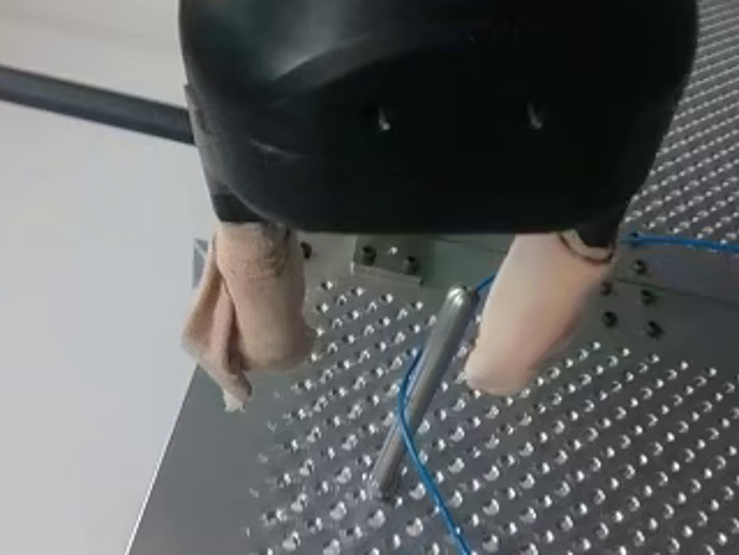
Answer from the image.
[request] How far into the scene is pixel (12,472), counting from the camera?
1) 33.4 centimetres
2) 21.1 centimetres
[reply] 1
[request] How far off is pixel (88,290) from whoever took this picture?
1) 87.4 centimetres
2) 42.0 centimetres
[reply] 2
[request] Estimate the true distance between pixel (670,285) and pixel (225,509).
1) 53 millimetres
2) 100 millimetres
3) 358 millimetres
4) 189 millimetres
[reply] 3
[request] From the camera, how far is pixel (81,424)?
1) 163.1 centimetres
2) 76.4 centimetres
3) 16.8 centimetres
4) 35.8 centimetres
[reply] 4
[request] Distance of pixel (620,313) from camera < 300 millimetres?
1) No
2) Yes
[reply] 1
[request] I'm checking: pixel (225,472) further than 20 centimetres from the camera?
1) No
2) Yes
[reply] 2
